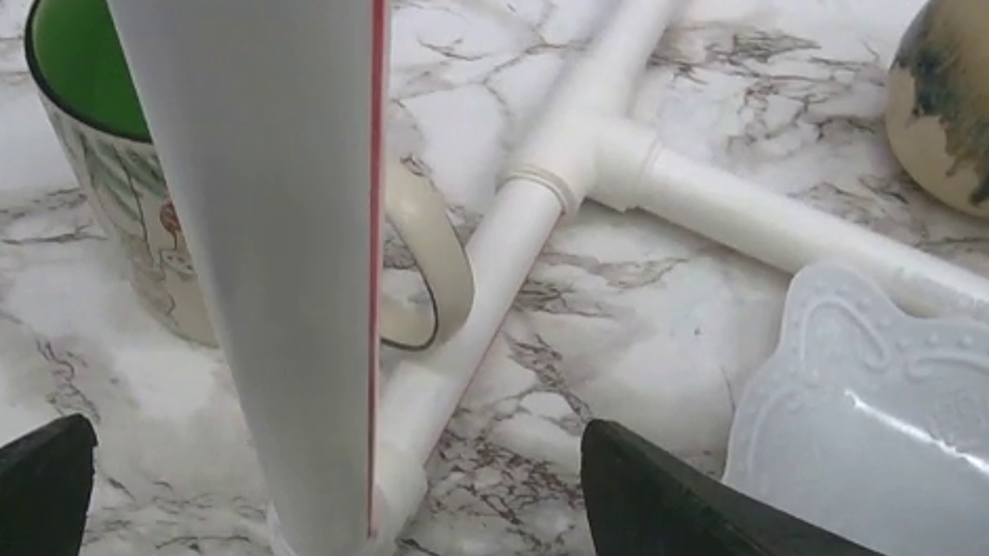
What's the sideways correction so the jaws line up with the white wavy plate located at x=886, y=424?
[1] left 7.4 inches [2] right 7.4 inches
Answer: 2
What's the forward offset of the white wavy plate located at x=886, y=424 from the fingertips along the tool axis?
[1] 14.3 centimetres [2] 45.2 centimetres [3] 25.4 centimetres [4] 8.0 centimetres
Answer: 4
